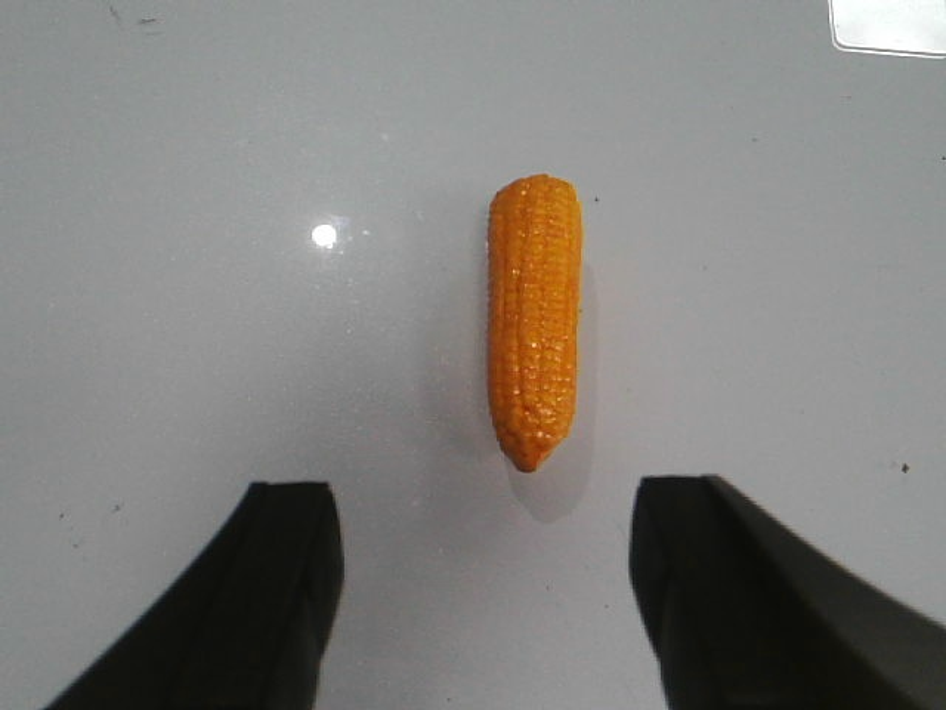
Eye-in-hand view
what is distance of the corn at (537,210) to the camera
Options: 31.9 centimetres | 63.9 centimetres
31.9 centimetres
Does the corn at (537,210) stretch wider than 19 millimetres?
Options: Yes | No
Yes
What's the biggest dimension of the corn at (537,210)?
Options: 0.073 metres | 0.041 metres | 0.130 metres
0.130 metres
